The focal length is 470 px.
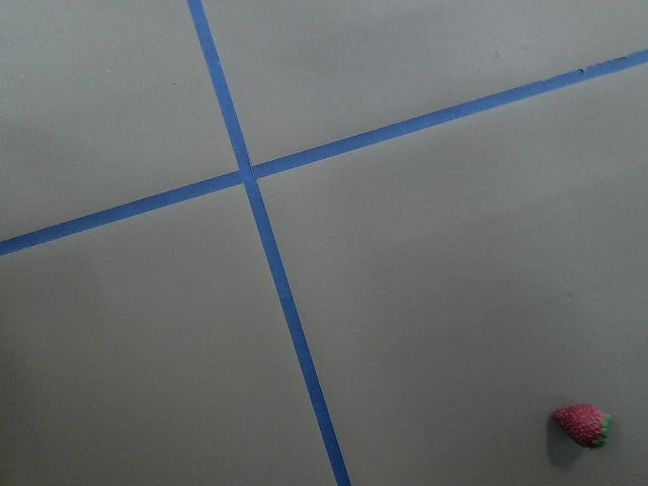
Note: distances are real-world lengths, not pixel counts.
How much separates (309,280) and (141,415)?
0.518 ft

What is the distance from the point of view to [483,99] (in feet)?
1.164

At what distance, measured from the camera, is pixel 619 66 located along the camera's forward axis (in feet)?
1.179

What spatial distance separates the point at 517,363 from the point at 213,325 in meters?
0.231

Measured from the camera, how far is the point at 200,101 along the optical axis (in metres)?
0.345

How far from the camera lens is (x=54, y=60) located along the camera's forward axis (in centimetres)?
34.1

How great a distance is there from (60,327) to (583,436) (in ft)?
1.260

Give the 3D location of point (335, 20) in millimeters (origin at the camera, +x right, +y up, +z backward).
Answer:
(8, 167, -349)

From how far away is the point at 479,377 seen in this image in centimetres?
35.7

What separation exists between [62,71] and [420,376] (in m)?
0.346

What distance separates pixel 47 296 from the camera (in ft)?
1.121

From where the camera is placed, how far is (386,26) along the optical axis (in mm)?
351

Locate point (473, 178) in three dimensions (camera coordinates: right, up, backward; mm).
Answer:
(112, 51, -355)

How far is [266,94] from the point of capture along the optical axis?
1.140ft

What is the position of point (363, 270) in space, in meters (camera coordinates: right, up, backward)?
(0.029, -0.019, -0.352)

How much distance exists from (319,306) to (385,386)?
7.8 centimetres

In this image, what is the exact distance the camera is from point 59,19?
0.340m

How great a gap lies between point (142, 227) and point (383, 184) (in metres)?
0.180
